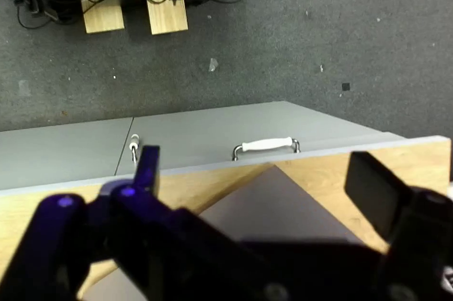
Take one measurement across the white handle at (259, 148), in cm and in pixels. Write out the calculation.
True size ≈ 13.2 cm
Edge pixels: (232, 152), (299, 143)
Size in pixels = sqrt((299 - 232)^2 + (152 - 143)^2) = 68 px
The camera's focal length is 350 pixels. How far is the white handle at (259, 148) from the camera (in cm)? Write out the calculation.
Distance = focal length * true size / size in pixels = 350 * 13.2 / 68 = 67.9 cm
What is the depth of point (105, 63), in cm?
157.2
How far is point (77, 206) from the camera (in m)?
0.101
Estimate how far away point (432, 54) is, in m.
1.620
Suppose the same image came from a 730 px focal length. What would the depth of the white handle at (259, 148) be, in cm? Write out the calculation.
Distance = focal length * true size / size in pixels = 730 * 13.2 / 68 = 141.7 cm
